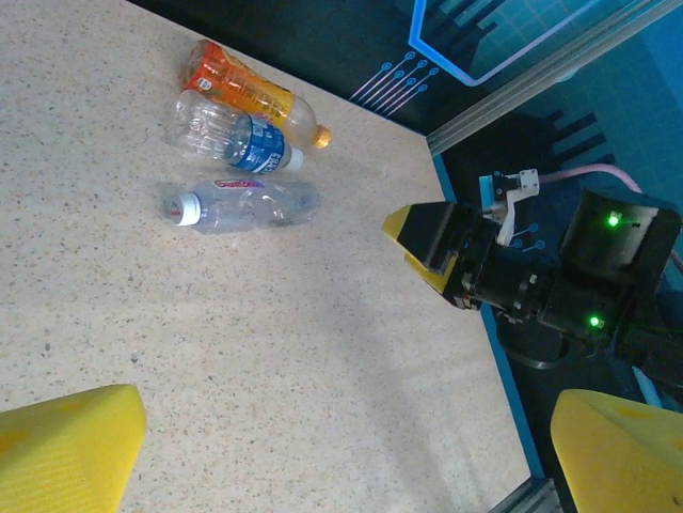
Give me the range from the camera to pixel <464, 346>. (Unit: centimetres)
72.6 cm
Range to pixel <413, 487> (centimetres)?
52.1 cm
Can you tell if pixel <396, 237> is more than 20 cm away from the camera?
yes
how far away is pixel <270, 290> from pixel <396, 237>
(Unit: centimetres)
18.5 cm
